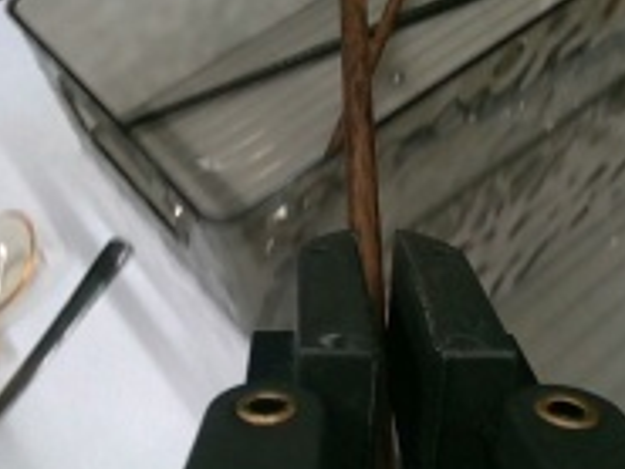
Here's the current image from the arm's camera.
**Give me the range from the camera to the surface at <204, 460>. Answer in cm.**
6cm

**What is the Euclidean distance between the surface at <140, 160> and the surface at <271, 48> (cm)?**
15cm

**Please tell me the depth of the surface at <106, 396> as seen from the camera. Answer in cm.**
26cm

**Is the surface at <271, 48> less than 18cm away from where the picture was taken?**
nope

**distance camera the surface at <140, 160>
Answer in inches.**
9in

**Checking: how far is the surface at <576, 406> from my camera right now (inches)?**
3in

